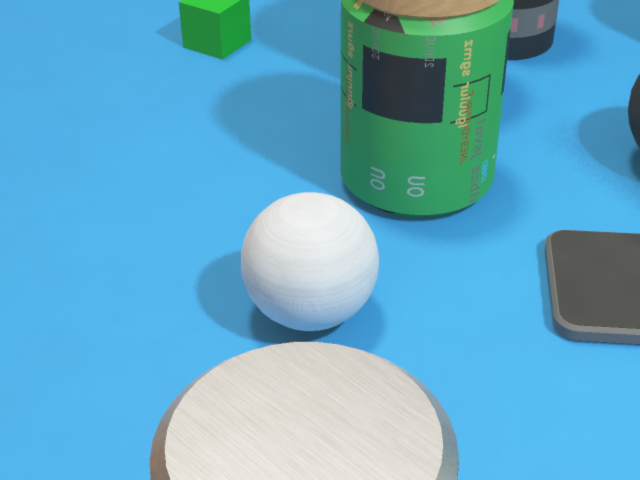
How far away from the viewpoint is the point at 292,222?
1.350ft

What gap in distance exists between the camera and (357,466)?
24.5 cm

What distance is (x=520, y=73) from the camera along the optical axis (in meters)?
0.615

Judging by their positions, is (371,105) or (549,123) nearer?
(371,105)

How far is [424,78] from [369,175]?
0.201 feet

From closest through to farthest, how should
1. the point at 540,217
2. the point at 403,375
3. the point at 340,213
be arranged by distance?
the point at 403,375 < the point at 340,213 < the point at 540,217

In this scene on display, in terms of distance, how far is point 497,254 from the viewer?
1.582 feet

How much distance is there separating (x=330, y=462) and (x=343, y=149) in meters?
0.279

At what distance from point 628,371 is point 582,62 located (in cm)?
25.8

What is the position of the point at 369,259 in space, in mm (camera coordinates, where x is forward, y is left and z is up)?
(419, -20, -8)

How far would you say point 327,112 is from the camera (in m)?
0.583

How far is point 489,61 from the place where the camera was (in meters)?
0.458

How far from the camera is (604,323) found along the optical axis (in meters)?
0.433

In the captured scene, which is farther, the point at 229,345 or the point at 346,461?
the point at 229,345

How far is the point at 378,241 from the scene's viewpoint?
0.491 m

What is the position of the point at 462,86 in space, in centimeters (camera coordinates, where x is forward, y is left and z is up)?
(45.8, -6.2, 6.6)

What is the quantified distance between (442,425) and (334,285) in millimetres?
158
